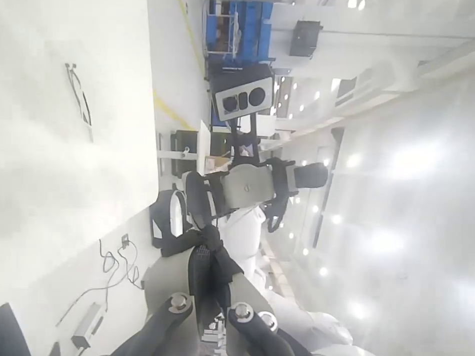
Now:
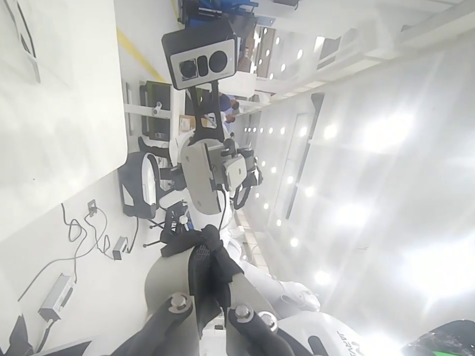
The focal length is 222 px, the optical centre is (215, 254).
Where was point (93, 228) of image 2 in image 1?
[125, 259]
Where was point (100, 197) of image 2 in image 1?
[133, 232]
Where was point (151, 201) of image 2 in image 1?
[178, 233]
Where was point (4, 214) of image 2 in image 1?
[57, 248]
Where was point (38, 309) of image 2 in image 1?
[72, 336]
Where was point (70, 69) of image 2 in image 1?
[116, 129]
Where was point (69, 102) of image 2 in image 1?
[113, 155]
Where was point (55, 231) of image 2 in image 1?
[92, 263]
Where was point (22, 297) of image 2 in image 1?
[59, 323]
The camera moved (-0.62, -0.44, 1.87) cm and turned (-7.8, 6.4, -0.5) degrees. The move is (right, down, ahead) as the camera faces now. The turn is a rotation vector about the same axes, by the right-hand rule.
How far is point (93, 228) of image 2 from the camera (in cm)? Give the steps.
Same point in image 1: (125, 259)
Lens distortion: small
Corrected for the turn = (125, 259) rotated by (7.8, -6.4, 0.5) degrees = (94, 227)
Shift in x = 94 − 93 = 1 px, too small to triangulate
Estimated depth ≈ 178.7 cm
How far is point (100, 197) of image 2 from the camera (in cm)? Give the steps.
Same point in image 1: (133, 232)
Lens distortion: small
Corrected for the turn = (133, 232) rotated by (7.8, -6.4, 0.5) degrees = (101, 198)
Shift in x = 101 − 100 = 1 px, too small to triangulate
Estimated depth ≈ 187.7 cm
